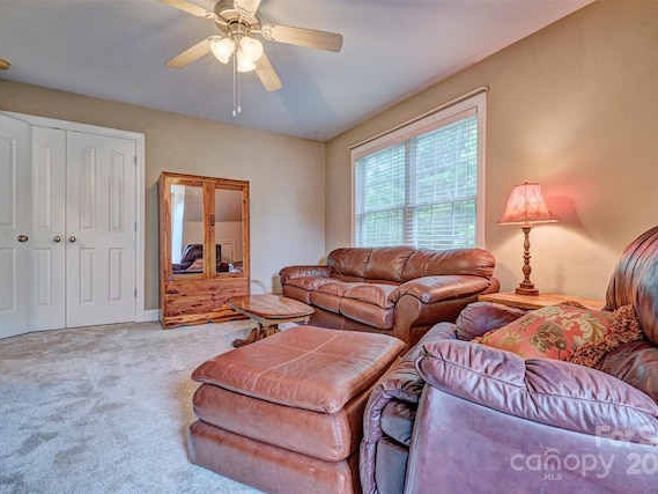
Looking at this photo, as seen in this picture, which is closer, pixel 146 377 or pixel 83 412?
pixel 83 412

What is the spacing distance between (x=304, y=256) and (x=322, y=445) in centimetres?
400

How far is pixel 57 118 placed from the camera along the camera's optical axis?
11.6ft

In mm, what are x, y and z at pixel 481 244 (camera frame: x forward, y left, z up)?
(2781, -1371, 21)

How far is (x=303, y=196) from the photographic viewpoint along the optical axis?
4.97 metres

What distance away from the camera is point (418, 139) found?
3423mm

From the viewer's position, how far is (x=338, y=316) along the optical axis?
2964 millimetres

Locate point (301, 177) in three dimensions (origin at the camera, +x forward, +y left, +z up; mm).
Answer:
(4950, 417, 1074)

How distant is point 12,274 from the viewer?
3.24m

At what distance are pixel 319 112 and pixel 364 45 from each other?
143 cm

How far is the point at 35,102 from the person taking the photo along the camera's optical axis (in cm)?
346

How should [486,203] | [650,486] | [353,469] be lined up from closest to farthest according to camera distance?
[650,486] → [353,469] → [486,203]

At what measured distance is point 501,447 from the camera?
2.40ft

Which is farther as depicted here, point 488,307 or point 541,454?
point 488,307

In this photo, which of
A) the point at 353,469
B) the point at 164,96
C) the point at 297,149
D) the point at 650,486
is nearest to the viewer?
the point at 650,486

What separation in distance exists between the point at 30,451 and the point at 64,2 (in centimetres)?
271

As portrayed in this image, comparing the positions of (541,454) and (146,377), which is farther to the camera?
(146,377)

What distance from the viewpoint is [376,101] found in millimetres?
3599

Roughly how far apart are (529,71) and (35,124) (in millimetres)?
4647

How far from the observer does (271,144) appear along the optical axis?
4.70m

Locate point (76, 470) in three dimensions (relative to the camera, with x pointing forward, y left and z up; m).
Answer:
(1.35, 1.02, -0.91)

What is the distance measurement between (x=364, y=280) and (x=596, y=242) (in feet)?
6.98

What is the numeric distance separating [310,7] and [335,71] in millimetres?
832
